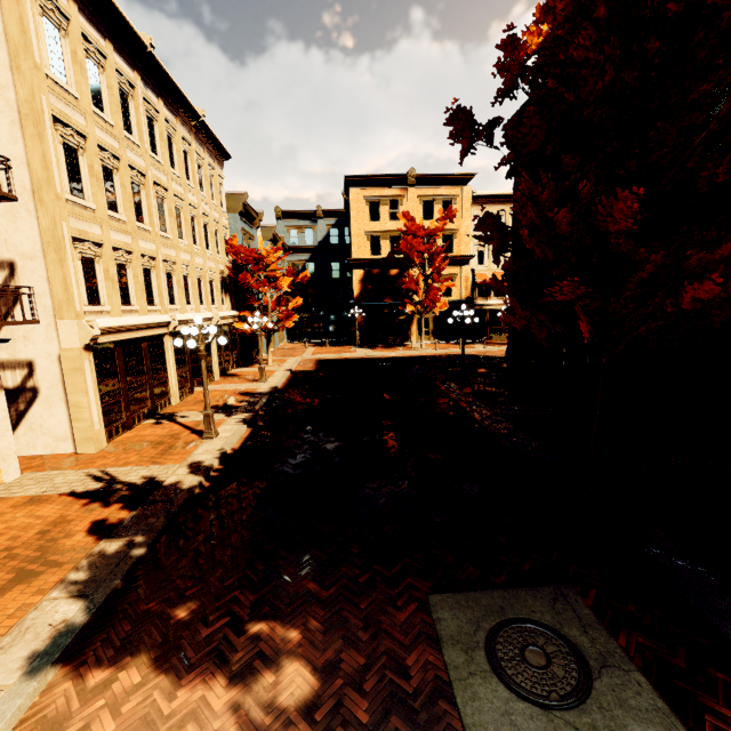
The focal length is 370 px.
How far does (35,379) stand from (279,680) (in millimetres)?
10644

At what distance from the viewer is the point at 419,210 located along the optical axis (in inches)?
1313

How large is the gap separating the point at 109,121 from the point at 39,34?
2610 millimetres

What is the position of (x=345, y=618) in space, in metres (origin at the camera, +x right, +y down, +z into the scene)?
(-0.26, 3.30, 4.77)

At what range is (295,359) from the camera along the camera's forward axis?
27312mm

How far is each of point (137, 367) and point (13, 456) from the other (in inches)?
182

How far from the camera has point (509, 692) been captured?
3.79 m

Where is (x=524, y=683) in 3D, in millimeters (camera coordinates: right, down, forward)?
(1688, 3371, 3873)

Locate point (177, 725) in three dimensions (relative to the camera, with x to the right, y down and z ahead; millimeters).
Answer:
(-1853, 3555, 3605)

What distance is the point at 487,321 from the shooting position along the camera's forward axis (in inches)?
1406

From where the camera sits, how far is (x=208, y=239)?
20422mm

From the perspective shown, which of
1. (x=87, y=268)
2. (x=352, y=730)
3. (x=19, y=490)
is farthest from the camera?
(x=87, y=268)

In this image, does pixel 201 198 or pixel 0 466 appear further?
pixel 201 198

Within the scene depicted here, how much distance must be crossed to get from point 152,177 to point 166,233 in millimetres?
2100

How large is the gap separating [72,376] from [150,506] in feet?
16.9

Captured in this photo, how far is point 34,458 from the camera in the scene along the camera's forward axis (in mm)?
10180

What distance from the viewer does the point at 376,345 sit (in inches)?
1351

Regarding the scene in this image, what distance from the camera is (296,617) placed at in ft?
15.8

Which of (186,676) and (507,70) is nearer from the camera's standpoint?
(186,676)

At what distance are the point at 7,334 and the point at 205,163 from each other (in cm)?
1449

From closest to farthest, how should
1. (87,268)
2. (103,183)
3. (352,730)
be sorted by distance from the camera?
(352,730) < (87,268) < (103,183)

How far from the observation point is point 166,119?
51.4 ft
